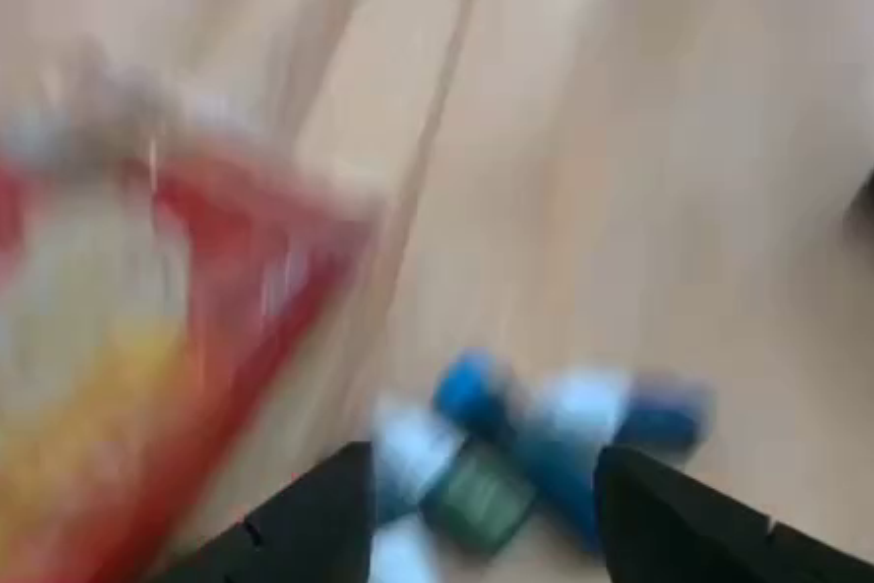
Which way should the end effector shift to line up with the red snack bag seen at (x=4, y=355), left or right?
left

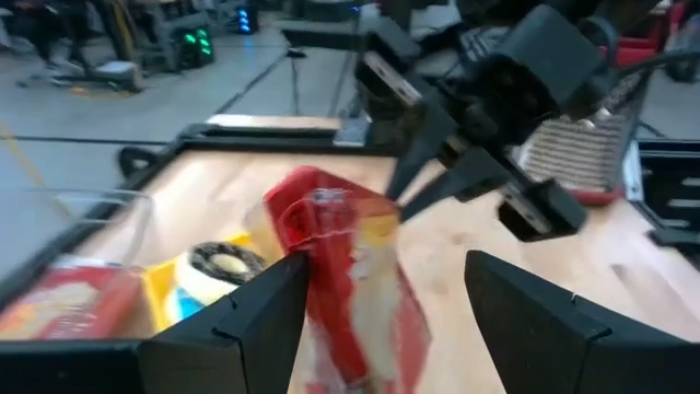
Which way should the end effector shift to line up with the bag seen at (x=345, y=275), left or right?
left

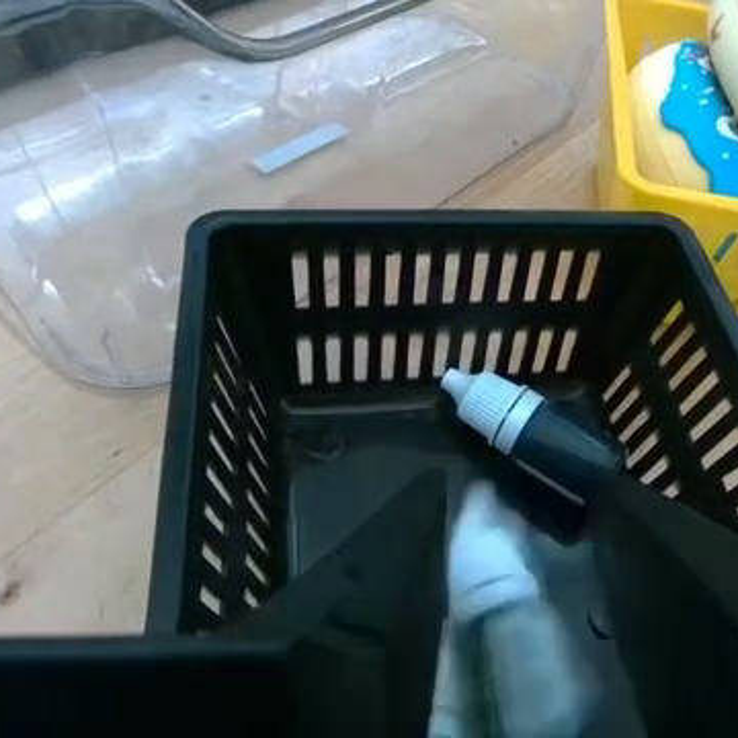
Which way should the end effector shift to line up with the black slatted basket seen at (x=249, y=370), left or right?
left

